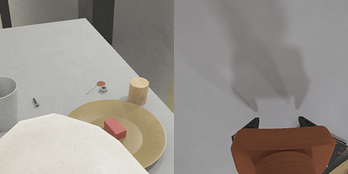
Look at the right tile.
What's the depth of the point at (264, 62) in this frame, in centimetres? Approximately 15.3 cm
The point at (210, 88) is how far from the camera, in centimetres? Approximately 16.6 cm
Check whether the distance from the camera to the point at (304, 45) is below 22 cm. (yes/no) Yes
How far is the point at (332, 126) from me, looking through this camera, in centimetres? Approximately 18.1 cm
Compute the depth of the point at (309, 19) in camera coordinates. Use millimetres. Approximately 134 mm
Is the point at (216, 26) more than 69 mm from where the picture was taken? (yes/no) Yes
